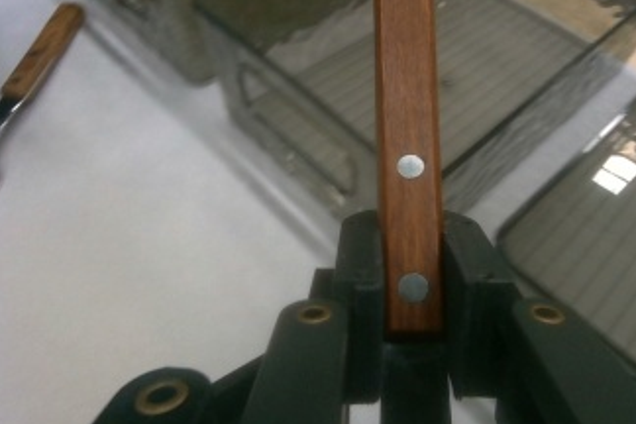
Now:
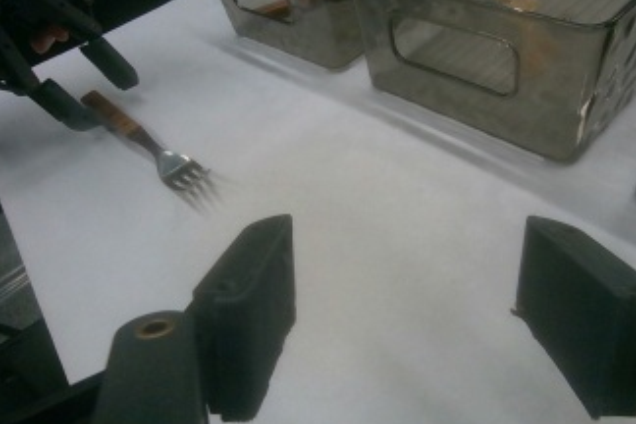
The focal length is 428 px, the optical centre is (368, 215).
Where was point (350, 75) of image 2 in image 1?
[208, 94]
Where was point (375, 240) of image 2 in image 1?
[181, 328]
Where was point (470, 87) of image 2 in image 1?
[314, 170]
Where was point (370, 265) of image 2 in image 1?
[166, 361]
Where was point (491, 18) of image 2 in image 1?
[331, 126]
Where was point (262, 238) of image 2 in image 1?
on the gripper
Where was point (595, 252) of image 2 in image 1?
on the gripper
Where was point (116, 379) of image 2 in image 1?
on the gripper
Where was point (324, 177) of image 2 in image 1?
[145, 232]
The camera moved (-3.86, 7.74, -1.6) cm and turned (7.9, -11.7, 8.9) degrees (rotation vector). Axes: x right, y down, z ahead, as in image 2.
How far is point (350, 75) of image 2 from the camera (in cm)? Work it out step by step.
Match in image 1: (208, 94)
Lens distortion: small
With the camera's turn undone = (208, 94) rotated by (-7.9, 11.7, -8.9) degrees = (293, 178)
Parallax in y = 178 − 75 = 103 px
Pixels from centre = 178 − 215 = -37 px
Depth = (focal length × move down − pixels from centre × move ahead) ÷ parallax = (428 × 7.74 − (-37) × (-1.6)) ÷ 103 = (3312.72 − 59.2) ÷ 103 = 3253.52 ÷ 103 = 31.6 cm
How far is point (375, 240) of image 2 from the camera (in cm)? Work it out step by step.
Match in image 1: (181, 328)
Lens distortion: small
With the camera's turn undone = (181, 328) rotated by (-7.9, 11.7, -8.9) degrees = (295, 406)
Parallax in y = 406 − 240 = 166 px
Pixels from centre = 406 − 215 = 191 px
Depth = (focal length × move down − pixels from centre × move ahead) ÷ parallax = (428 × 7.74 − 191 × (-1.6)) ÷ 166 = (3312.72 − (-305.6)) ÷ 166 = 3618.32 ÷ 166 = 21.8 cm
